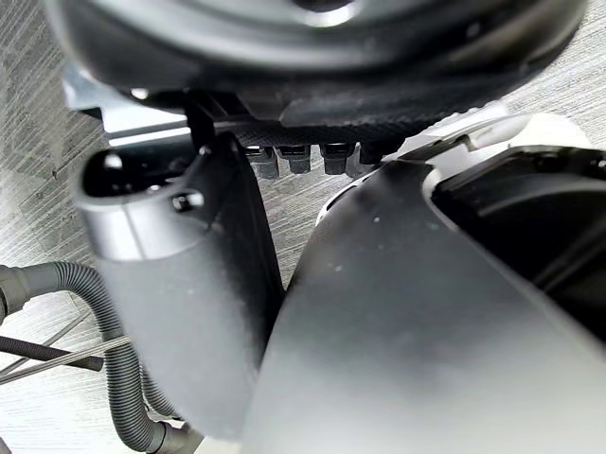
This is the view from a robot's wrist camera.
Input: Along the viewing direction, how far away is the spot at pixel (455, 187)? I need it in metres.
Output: 0.13 m.
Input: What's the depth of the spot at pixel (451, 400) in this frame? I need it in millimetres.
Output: 40 mm.
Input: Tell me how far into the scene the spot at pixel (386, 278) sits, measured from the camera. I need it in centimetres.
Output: 6 cm.
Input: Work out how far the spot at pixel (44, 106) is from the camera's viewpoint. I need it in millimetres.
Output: 766 mm.
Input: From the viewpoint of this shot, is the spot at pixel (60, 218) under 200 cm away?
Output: Yes.
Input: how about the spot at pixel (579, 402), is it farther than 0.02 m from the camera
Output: Yes.
